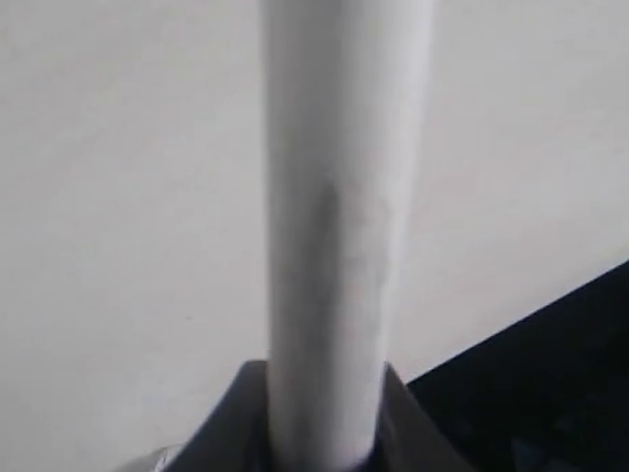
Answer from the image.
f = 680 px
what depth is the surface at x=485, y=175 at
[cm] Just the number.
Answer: 21.9
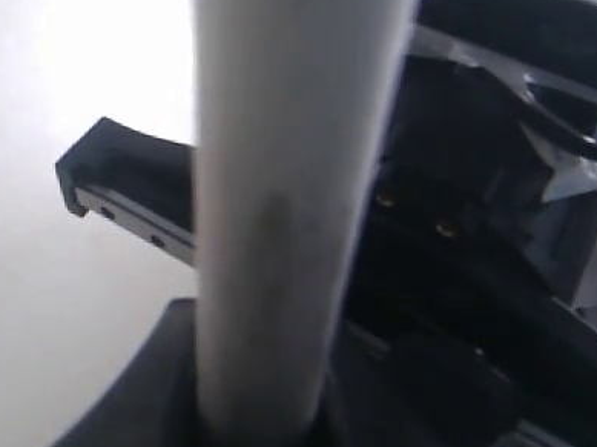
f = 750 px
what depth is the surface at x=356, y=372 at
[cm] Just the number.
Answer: 9.4
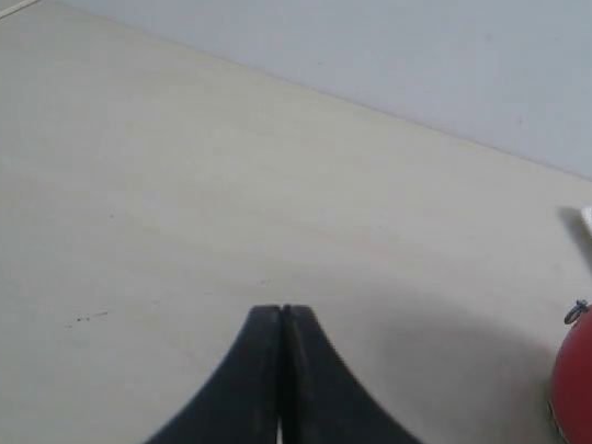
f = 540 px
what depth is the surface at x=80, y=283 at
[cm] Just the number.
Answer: 33.2
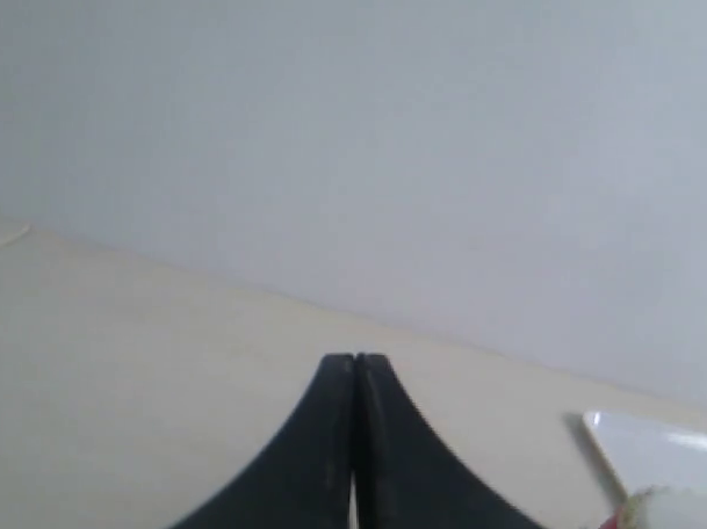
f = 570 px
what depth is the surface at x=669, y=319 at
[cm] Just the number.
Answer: 68.7
